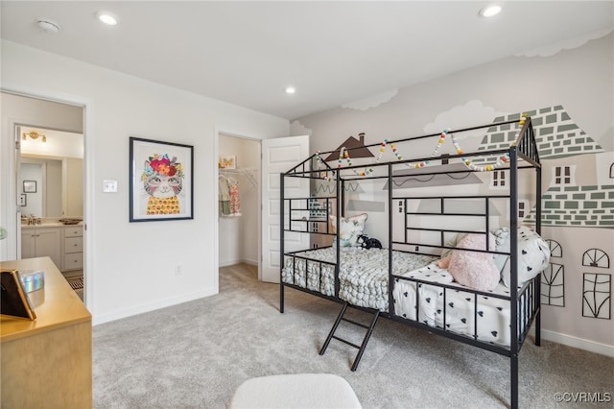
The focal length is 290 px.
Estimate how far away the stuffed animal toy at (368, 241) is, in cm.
335.4
